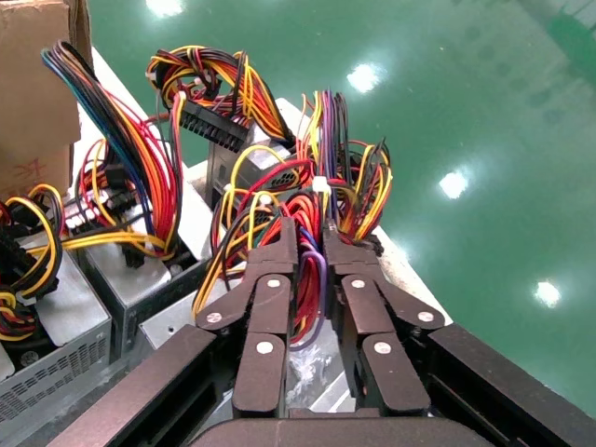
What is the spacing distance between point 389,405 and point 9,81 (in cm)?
30.7

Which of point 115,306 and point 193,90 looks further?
point 193,90

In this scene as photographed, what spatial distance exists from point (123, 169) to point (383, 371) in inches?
7.64

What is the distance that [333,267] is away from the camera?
4.96 inches

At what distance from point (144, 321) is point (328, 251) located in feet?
0.54

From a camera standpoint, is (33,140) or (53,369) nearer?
(53,369)

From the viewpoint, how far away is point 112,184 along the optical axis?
222mm

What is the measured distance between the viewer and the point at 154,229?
0.714ft

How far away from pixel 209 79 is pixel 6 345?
0.693ft

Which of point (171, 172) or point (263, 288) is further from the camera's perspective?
point (171, 172)

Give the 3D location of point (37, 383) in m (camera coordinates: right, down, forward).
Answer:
(-0.148, 0.091, 0.222)

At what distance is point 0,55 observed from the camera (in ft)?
0.80

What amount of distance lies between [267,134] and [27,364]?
0.21 meters

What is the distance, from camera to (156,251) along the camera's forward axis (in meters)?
0.23

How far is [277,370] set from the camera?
8.1 cm

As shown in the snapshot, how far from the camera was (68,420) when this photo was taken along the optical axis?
0.30 meters

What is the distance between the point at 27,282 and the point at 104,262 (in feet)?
0.15

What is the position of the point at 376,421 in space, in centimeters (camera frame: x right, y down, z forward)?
(1.3, 3.2, 6.5)

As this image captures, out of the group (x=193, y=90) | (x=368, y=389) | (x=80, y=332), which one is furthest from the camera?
(x=193, y=90)

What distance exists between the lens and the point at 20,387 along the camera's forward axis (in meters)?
0.21

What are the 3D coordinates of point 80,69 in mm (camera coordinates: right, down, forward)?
(-105, -74, 191)

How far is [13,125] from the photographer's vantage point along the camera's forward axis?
287 millimetres

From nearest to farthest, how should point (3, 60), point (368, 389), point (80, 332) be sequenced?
point (368, 389) → point (80, 332) → point (3, 60)
